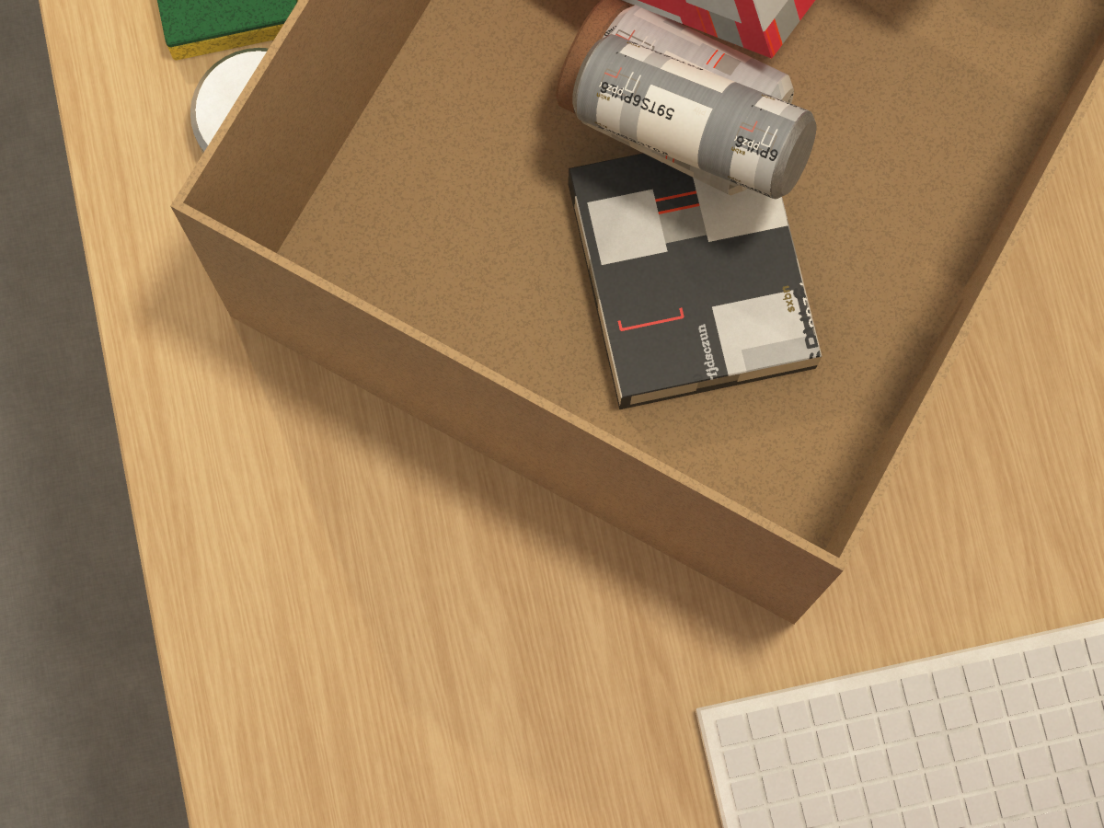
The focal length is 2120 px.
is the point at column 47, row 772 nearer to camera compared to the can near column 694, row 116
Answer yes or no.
no
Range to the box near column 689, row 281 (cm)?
131 centimeters
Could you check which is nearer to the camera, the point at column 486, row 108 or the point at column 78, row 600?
the point at column 486, row 108
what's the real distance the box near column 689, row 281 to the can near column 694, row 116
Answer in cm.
14 centimeters
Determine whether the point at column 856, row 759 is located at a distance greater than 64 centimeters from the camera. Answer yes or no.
yes
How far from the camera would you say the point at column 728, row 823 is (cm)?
125 centimeters
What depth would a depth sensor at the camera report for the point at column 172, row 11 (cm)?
135 centimeters
